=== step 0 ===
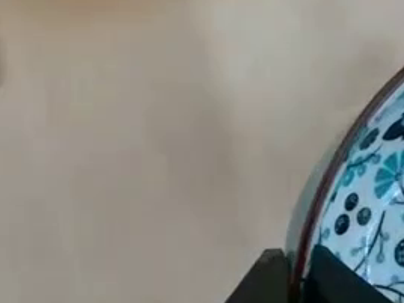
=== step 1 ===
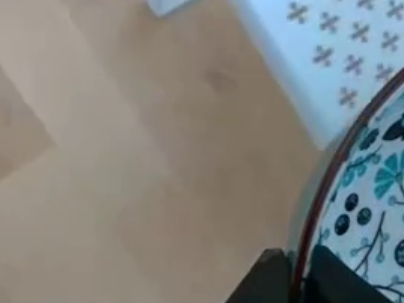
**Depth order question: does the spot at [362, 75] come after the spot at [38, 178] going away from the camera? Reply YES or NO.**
NO

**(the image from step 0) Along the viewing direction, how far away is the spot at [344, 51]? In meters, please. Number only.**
0.233

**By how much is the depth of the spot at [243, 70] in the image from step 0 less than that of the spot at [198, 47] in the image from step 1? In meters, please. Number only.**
0.061

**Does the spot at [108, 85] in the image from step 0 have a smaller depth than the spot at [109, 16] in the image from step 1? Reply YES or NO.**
YES

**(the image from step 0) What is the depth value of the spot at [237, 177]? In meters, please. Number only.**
0.236

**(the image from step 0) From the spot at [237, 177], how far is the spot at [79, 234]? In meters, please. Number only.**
0.080

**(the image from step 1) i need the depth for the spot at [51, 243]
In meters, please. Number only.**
0.274

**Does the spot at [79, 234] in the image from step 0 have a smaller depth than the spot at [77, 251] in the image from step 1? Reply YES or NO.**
YES

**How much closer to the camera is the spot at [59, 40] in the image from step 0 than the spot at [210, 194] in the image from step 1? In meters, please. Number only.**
0.062

